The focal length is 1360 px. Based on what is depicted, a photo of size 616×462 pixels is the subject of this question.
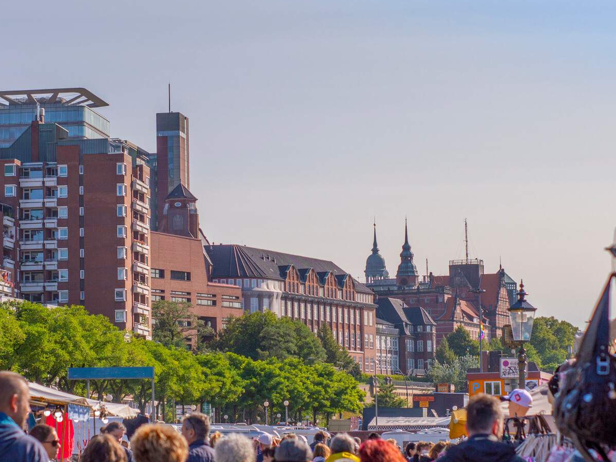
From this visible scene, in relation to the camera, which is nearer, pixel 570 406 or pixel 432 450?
pixel 570 406

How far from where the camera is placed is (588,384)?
6001 millimetres

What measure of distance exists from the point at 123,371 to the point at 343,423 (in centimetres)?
3831

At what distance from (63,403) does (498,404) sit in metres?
17.0

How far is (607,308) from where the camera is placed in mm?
6146

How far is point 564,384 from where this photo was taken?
20.3 feet

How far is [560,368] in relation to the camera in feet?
23.1

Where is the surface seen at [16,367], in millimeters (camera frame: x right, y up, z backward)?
(-16904, -7898, -78145)

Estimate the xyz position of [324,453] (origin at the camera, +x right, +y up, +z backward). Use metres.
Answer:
(0.17, -2.30, -14.05)

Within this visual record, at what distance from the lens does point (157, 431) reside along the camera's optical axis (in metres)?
6.34

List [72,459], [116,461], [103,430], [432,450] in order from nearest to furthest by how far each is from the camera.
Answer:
[116,461]
[103,430]
[432,450]
[72,459]

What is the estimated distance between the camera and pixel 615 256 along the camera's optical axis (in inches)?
225

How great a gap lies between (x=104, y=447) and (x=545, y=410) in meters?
11.9

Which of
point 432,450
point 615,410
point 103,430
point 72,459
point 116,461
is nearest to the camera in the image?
point 615,410

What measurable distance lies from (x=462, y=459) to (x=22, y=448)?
2545 mm

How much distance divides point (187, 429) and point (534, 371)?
45115mm

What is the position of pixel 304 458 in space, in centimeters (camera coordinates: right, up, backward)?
(-2, -134, -800)

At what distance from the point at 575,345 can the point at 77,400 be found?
17159 mm

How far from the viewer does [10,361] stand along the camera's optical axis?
76.7 m

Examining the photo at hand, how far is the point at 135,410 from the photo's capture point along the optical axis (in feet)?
138

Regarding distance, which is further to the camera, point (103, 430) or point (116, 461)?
point (103, 430)

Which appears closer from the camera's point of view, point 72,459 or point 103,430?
point 103,430

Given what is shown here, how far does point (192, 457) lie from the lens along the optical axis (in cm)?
1112
